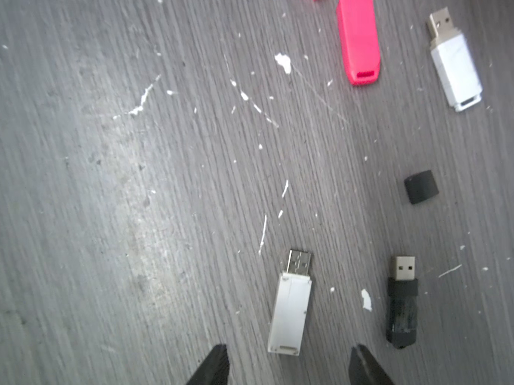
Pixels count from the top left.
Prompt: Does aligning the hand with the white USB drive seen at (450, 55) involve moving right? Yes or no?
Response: Yes

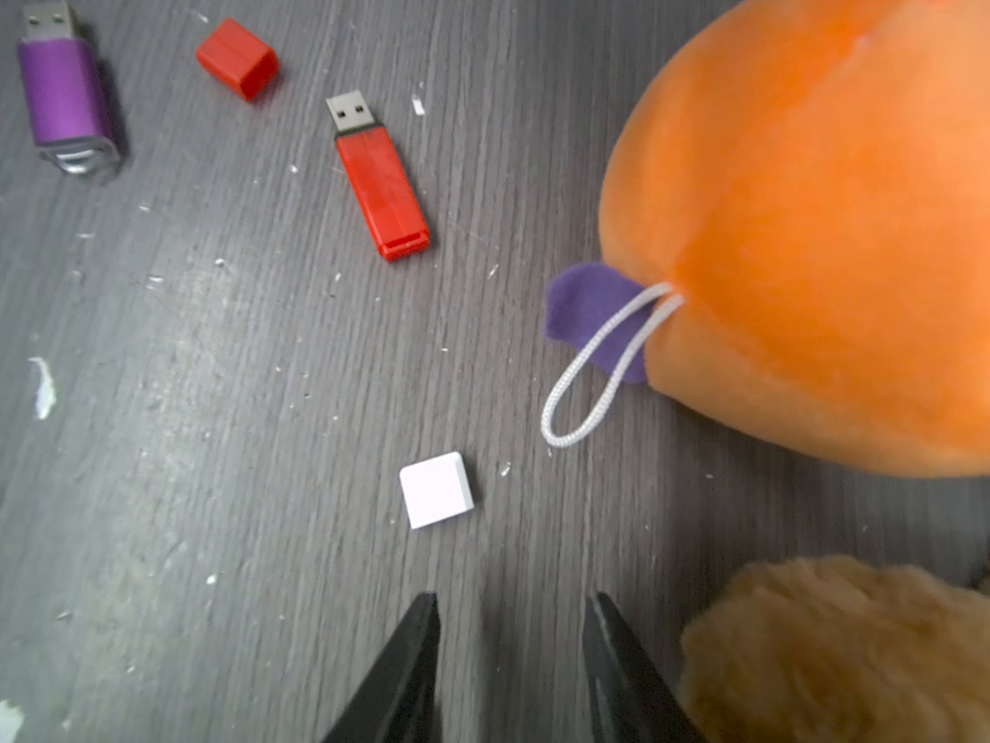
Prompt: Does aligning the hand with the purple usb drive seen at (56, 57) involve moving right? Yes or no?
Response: No

